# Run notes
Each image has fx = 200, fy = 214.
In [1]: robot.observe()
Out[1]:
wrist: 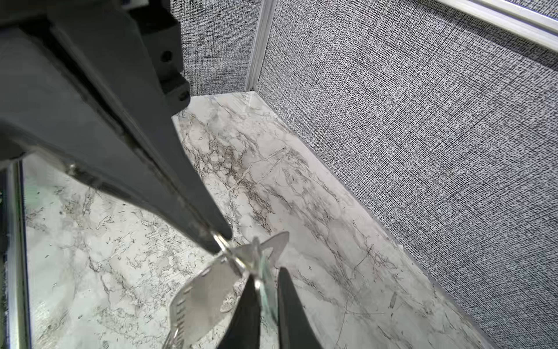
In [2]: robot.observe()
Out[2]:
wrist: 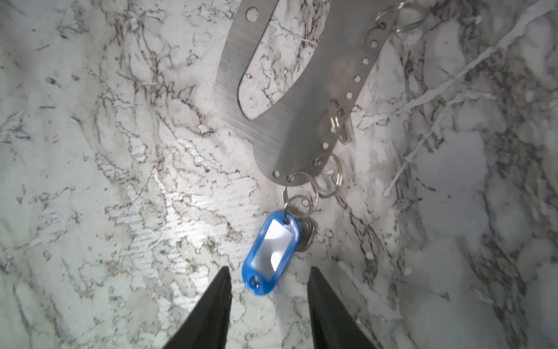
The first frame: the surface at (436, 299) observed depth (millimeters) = 484
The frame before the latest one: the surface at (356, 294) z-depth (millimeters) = 432
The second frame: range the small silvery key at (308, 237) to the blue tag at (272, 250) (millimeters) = 23
